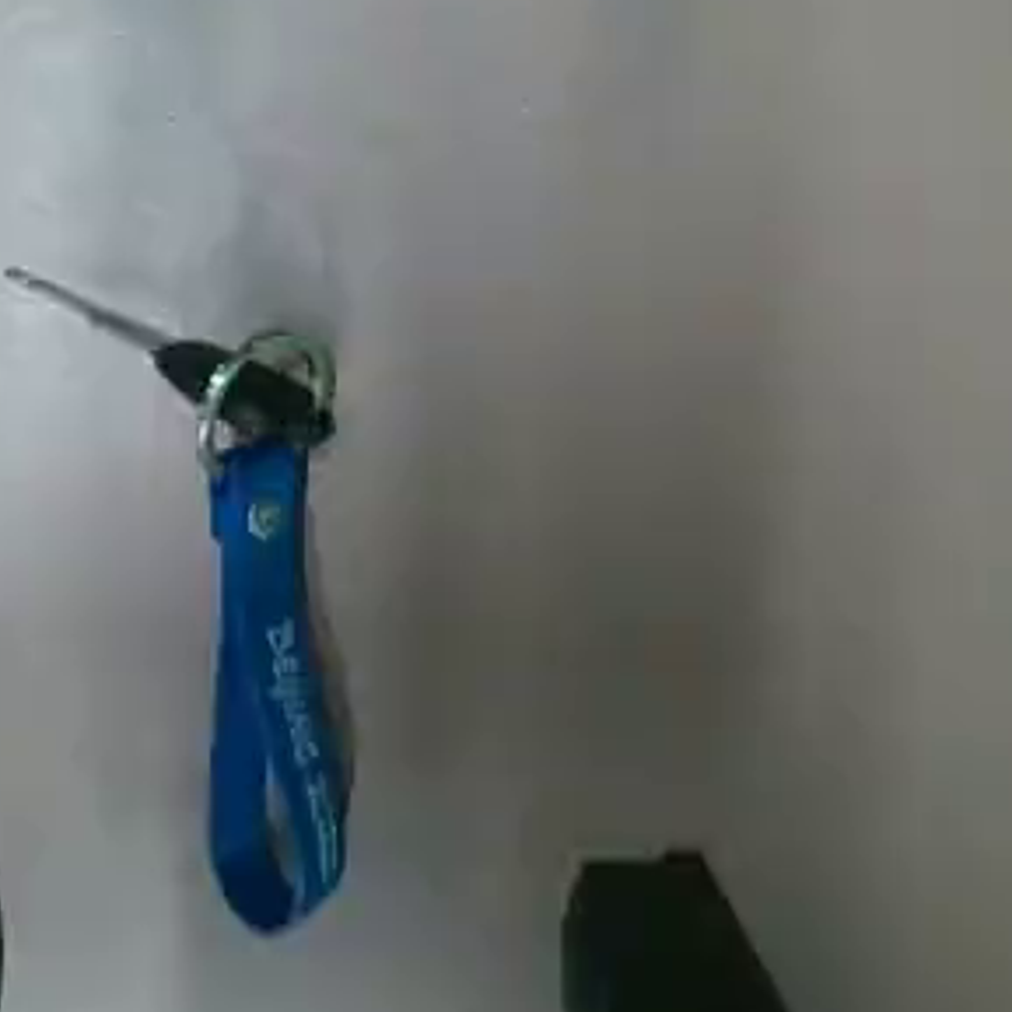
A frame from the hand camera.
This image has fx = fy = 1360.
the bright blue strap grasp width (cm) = 2.0
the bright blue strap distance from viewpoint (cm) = 24.9
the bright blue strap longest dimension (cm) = 9.4
